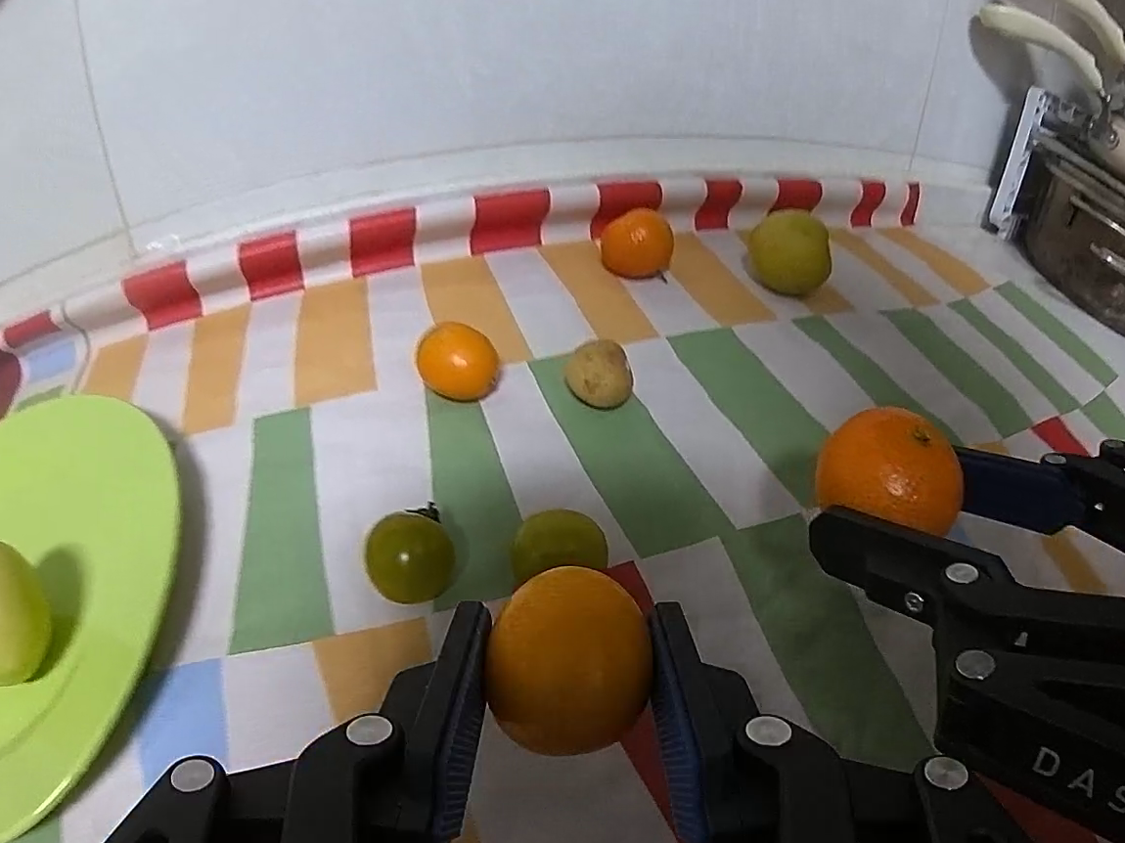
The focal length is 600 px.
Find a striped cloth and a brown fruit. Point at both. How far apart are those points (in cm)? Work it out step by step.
Striped cloth: at (672, 467), depth ≈ 22.7 cm
Brown fruit: at (599, 375), depth ≈ 23.5 cm
Gap across the image ≈ 4.6 cm
Depth gap = 23.5 - 22.7 = 0.8 cm
Distance = √(gap across the image² + depth gap²) = √(4.6² + 0.8²) = 4.7 cm
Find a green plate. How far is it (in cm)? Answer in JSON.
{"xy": [85, 507], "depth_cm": 19.1}
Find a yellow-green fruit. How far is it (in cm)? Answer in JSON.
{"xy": [787, 252], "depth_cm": 30.0}
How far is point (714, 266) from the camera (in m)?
0.343
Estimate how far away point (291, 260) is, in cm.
29.7
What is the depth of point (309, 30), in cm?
22.9
